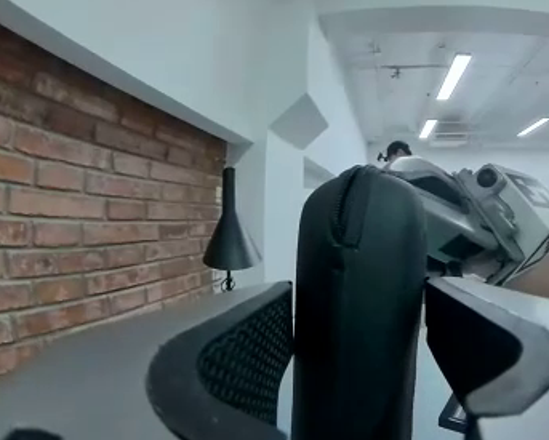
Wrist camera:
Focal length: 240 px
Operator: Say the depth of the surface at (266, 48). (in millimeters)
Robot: 986 mm.
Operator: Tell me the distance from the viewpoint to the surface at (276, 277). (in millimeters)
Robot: 1084 mm.
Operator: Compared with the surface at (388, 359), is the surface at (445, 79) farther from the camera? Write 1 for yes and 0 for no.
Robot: 1
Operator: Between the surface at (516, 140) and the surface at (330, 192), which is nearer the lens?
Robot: The surface at (330, 192).
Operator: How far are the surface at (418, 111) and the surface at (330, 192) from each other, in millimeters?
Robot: 3741 mm.
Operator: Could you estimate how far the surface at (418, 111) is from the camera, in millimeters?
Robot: 2838 mm.
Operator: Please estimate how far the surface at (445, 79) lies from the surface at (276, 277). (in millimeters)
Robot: 2723 mm.
